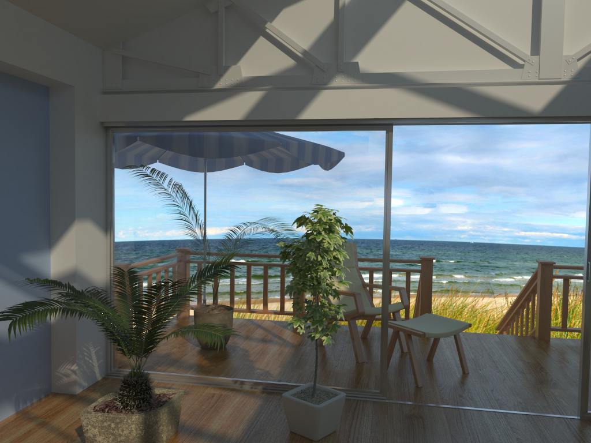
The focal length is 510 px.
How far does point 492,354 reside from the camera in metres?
4.81

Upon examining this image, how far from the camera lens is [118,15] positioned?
3.51 metres

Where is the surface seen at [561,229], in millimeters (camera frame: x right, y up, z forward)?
(4831, -142, 9303)

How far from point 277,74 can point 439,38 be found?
1.15 meters

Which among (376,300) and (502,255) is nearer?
(376,300)

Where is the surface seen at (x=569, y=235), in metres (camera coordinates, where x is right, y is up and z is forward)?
(4.95, -0.26, 9.25)

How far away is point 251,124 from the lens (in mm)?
3776

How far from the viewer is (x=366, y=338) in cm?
372

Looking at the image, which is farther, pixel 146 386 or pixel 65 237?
pixel 65 237

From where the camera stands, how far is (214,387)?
3.86m

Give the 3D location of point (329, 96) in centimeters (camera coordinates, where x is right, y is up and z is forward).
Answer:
(24, 87, 356)

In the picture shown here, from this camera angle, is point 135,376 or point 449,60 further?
point 449,60

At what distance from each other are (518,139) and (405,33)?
6850mm

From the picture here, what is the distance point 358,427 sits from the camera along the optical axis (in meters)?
3.25

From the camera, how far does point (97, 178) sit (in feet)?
12.8

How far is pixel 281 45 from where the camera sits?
3710 mm

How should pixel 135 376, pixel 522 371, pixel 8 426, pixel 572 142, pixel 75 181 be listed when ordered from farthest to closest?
pixel 572 142 → pixel 522 371 → pixel 75 181 → pixel 8 426 → pixel 135 376

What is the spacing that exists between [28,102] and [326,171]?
2075 millimetres

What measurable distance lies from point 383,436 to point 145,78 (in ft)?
9.99

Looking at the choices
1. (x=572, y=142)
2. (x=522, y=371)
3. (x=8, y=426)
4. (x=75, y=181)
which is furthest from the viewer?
(x=572, y=142)

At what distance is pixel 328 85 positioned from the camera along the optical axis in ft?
11.8

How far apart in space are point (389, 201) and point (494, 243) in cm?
686

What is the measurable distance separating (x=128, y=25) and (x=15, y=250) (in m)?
1.75
